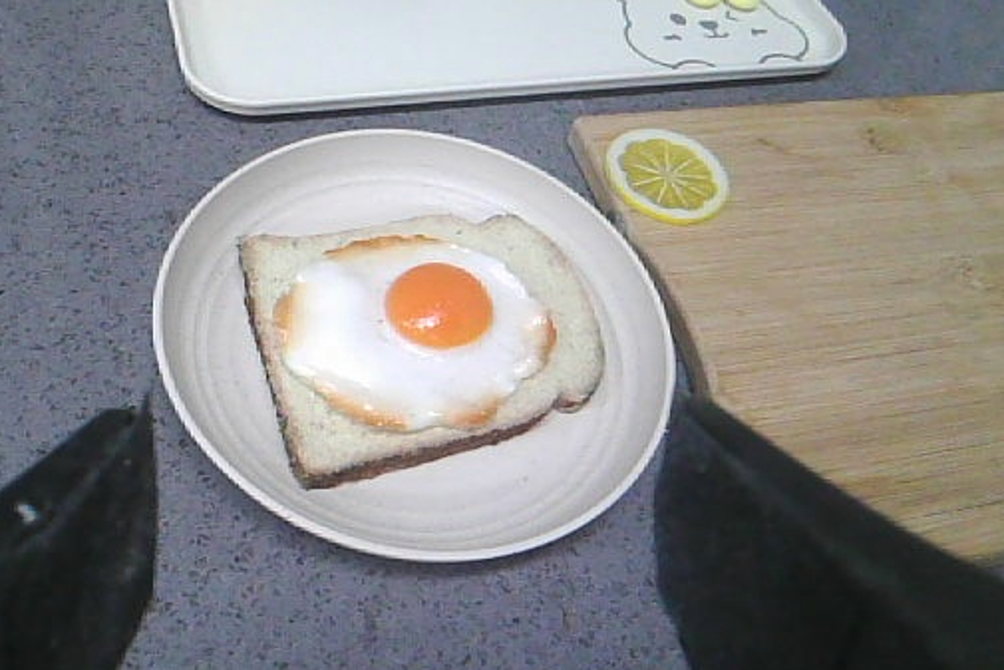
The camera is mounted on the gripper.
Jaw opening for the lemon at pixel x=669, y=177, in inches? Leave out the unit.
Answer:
2.4
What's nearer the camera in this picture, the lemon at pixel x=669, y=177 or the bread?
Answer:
bread
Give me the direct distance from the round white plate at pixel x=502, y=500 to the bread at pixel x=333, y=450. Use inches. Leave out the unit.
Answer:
2.5
